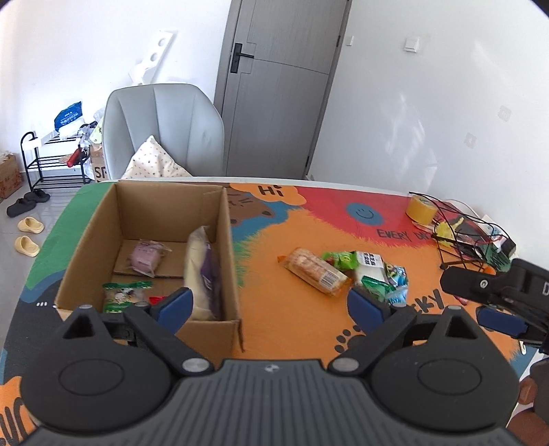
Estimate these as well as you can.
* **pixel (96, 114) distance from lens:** 1235 millimetres.
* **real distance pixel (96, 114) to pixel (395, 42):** 1834 millimetres.
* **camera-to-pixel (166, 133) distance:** 808 millimetres.
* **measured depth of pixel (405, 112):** 1022 millimetres.
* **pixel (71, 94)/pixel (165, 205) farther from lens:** Pixel (71, 94).
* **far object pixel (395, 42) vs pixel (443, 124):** Pixel (395, 42).
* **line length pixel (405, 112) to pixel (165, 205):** 1192 millimetres.
